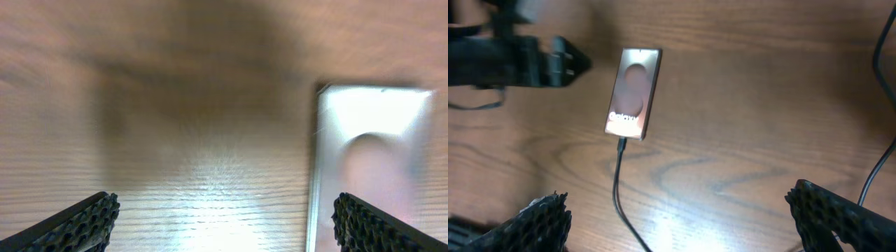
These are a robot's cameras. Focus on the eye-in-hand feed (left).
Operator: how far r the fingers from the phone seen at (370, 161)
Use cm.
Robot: 13.1
